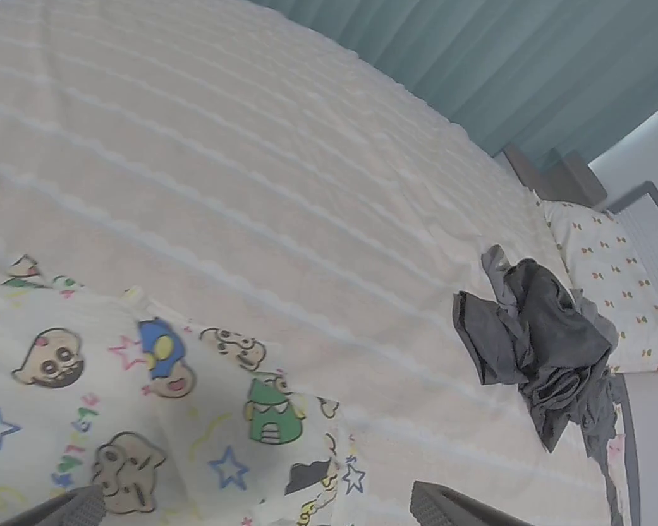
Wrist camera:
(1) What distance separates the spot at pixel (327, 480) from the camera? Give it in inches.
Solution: ~7.7 inches
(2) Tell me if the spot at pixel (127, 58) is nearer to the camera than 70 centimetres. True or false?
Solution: True
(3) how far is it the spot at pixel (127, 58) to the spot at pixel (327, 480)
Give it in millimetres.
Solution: ~591 millimetres
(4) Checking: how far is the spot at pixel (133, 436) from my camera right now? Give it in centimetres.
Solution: ~15.2 centimetres
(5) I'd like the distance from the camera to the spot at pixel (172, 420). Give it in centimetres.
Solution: ~17.2 centimetres
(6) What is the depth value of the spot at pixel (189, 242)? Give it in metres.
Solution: ~0.283 metres
